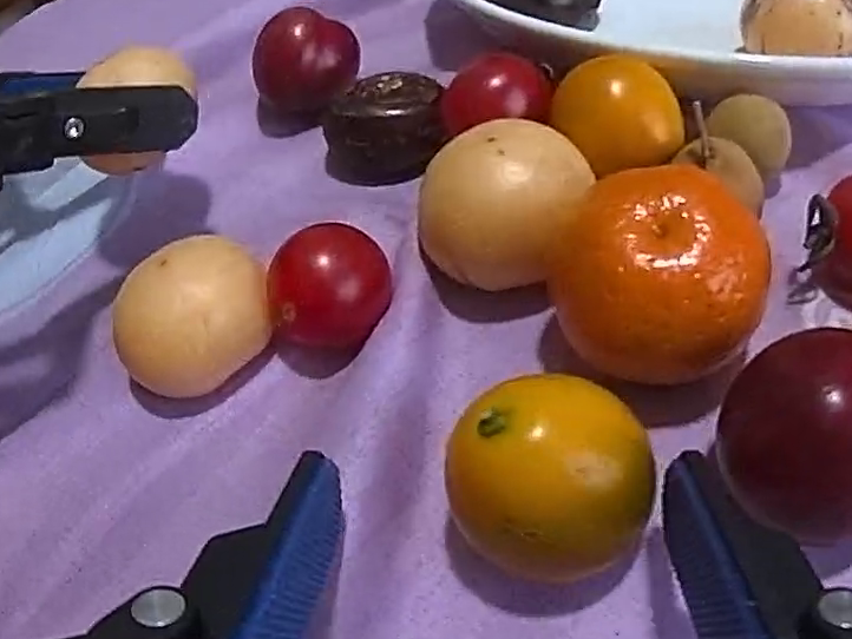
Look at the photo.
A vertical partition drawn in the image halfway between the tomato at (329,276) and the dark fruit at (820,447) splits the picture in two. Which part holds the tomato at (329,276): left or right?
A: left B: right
A
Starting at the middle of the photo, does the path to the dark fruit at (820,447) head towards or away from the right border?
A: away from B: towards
B
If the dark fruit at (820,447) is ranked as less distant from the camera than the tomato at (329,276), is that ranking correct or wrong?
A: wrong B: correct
B
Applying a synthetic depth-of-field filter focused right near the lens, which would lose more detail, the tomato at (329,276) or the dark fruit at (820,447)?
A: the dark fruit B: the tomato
B
